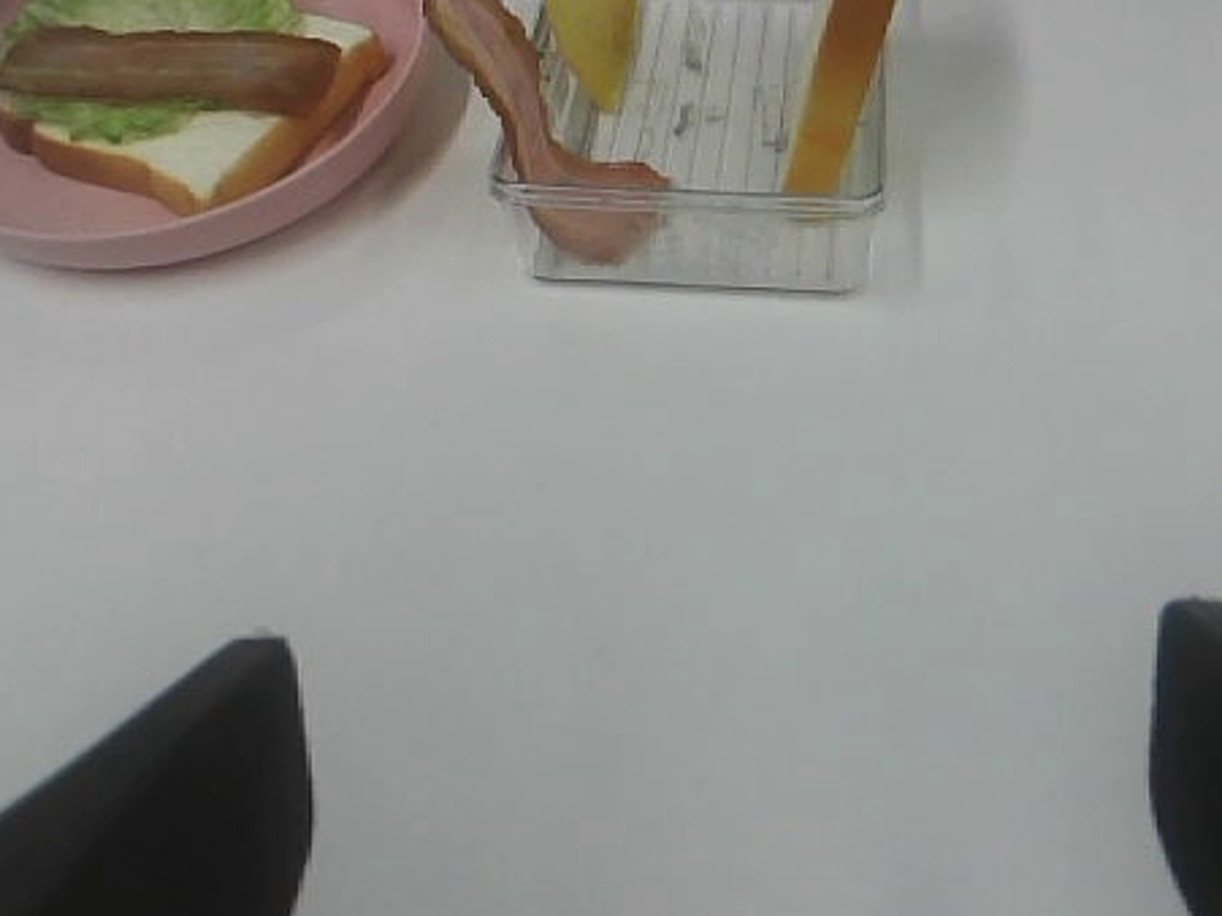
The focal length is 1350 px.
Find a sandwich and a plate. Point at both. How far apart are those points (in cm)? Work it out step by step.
Sandwich: pixel (177, 82), depth ≈ 51.2 cm
Plate: pixel (33, 212), depth ≈ 50.8 cm
Difference in the image plane ≈ 7.1 cm
Depth difference = 51.2 - 50.8 = 0.4 cm
Total distance = √(difference in the image plane² + depth difference²) = √(7.1² + 0.4²) = 7.1 cm
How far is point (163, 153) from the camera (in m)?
0.499
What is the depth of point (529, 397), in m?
0.451
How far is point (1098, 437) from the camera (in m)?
0.433
